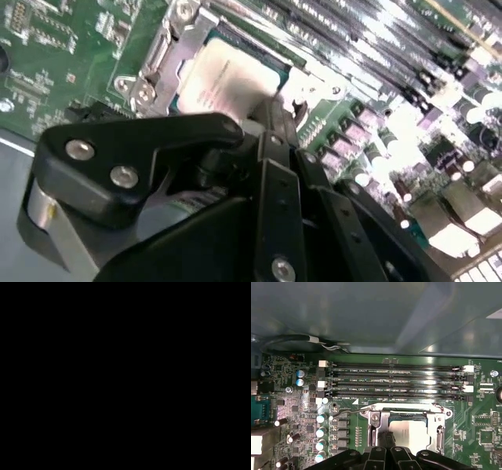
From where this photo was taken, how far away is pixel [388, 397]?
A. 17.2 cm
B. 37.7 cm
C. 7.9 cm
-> A. 17.2 cm
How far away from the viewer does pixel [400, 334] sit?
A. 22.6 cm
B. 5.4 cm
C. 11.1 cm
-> C. 11.1 cm
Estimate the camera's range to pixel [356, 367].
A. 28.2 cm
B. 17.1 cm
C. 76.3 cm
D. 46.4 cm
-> B. 17.1 cm
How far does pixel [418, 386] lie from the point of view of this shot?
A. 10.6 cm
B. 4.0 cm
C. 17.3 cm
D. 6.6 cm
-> C. 17.3 cm
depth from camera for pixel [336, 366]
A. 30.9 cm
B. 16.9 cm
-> B. 16.9 cm
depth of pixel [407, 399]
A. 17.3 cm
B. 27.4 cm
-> A. 17.3 cm
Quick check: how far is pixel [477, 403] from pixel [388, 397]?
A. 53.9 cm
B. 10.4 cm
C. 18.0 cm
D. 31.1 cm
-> B. 10.4 cm
